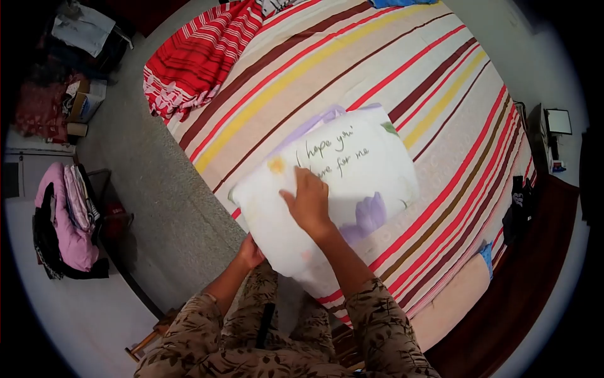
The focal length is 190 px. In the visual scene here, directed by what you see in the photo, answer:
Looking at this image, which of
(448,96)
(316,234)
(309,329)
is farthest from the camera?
(448,96)

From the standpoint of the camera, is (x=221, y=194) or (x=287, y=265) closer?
(x=287, y=265)

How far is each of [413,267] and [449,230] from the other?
22.8 centimetres

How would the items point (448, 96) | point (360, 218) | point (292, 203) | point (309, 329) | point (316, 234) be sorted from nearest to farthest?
1. point (316, 234)
2. point (292, 203)
3. point (360, 218)
4. point (309, 329)
5. point (448, 96)

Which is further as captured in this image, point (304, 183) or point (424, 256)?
point (424, 256)

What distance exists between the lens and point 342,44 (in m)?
0.583

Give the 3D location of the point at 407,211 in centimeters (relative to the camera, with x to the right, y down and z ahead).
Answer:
(39.0, 12.2, 62.3)

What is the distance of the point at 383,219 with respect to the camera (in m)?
0.506

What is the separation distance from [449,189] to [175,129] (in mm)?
1118

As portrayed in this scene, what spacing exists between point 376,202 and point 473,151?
61.7 centimetres

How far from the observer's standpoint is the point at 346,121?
48.2 cm

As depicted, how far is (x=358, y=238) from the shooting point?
20.49 inches

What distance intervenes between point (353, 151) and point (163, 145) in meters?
1.258

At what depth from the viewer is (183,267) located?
1.120 metres

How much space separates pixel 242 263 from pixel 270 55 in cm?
67.6

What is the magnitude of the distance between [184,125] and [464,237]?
4.250 ft

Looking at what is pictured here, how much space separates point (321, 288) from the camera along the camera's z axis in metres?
0.652

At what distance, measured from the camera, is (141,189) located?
1109mm

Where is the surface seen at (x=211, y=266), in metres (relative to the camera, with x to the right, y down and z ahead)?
(-0.600, 0.599, 1.115)

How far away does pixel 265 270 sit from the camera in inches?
28.79

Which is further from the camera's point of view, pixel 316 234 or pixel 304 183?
pixel 304 183

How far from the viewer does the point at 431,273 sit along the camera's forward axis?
2.115ft

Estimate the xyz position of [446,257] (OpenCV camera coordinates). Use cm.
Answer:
(66.1, 36.1, 63.8)
